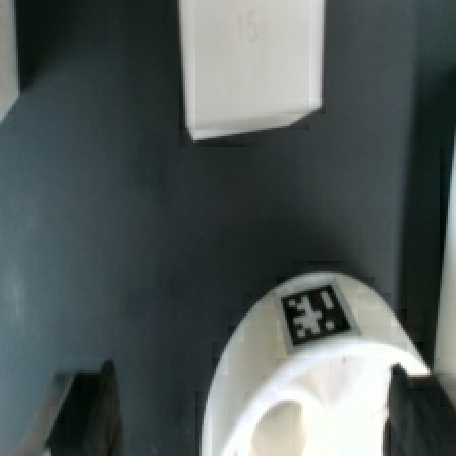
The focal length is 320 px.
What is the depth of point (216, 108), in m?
0.08
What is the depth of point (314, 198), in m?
0.13
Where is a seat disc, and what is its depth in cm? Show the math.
Location: (306, 357)
Endpoints: (218, 363), (424, 363)
Apparent size = 424 - 218 = 206 px
Physical size ~ 7.4 cm
Distance from the camera = focal length * physical size / apparent size = 320 * 7.4 / 206 = 11.5 cm
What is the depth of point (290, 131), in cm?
12.1
